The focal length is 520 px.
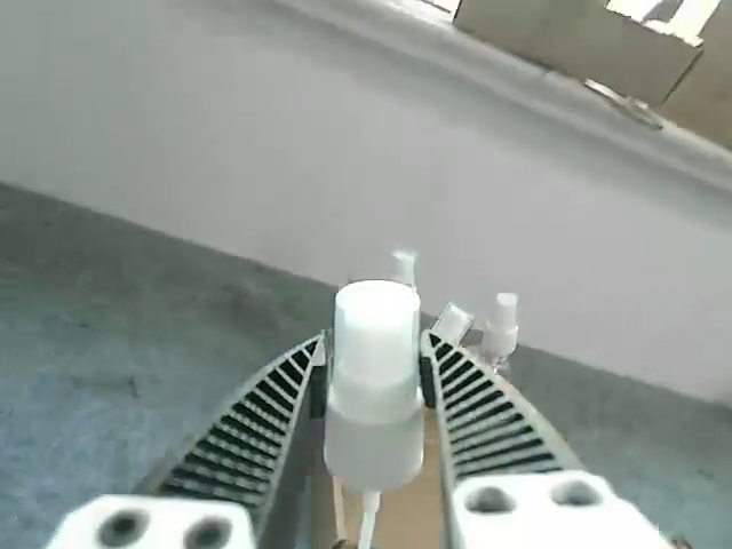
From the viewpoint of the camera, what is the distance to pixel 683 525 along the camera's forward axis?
435 mm

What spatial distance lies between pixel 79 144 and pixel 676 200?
0.564 metres

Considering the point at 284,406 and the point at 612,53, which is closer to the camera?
the point at 284,406

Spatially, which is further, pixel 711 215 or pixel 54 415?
pixel 711 215

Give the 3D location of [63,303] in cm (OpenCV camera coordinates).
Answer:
(-22.9, 2.2, 39.2)

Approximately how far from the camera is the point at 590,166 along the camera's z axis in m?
0.484

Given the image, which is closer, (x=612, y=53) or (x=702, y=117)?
(x=612, y=53)

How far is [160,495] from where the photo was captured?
0.081 metres

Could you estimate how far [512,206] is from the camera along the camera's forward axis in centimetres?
50.7

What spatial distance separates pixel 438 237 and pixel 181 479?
1.502 ft

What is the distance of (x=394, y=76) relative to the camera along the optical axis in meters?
0.440

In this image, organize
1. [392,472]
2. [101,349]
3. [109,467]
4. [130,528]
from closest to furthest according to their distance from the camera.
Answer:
[130,528] < [392,472] < [109,467] < [101,349]

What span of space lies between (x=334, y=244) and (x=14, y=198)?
0.297 m

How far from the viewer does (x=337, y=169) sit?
0.487 m

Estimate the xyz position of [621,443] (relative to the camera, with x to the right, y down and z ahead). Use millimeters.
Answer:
(246, 162, 499)

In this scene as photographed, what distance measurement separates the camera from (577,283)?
0.553m

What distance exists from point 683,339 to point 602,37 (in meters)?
0.380

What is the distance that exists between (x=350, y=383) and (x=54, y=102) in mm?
464

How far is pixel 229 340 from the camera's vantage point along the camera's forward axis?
42.3 centimetres

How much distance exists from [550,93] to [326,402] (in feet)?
1.157

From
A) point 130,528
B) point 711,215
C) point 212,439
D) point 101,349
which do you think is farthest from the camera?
point 711,215

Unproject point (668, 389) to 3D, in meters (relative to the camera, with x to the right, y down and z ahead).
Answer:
(0.362, 0.137, 0.620)

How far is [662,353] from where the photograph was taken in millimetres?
599
